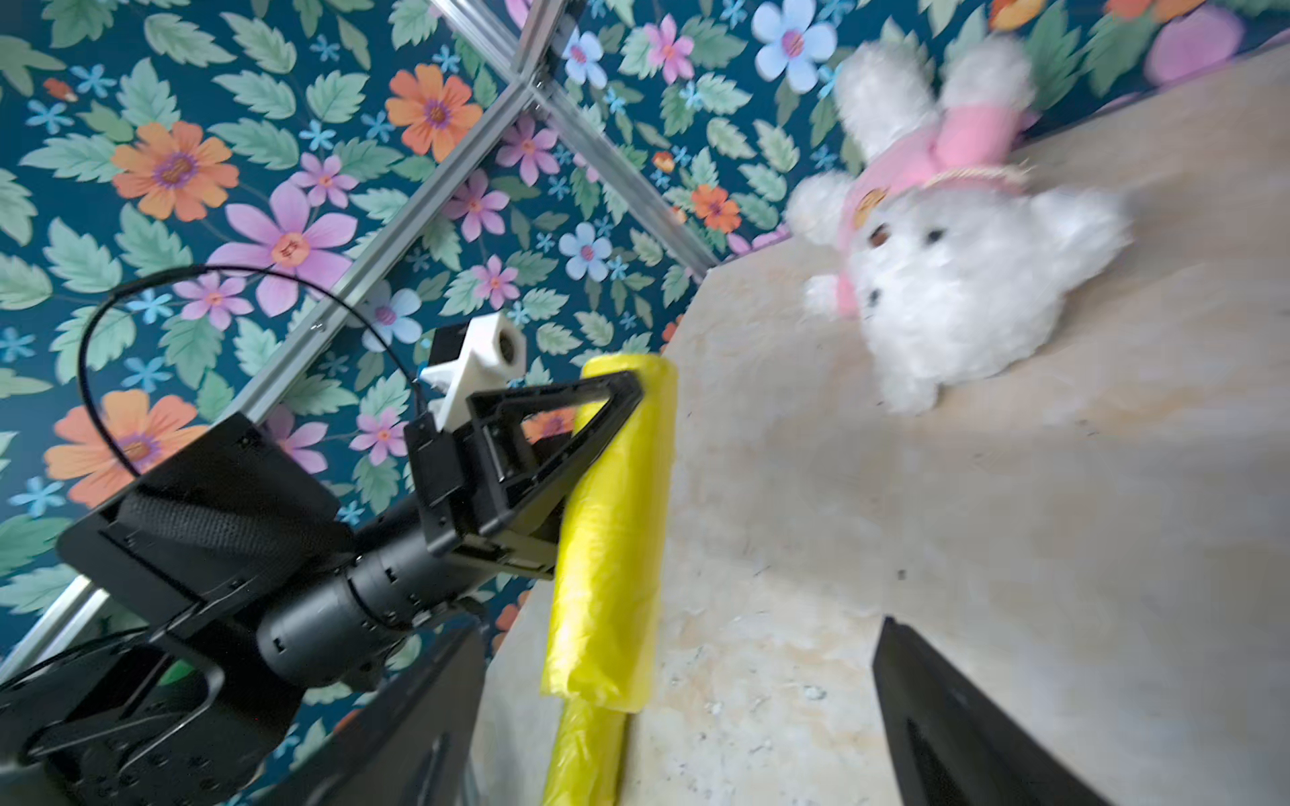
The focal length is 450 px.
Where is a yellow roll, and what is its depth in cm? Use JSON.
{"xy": [598, 669], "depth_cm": 17.3}
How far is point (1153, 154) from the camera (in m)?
0.298
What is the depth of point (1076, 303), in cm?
28.0
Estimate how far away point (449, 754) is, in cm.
8.3
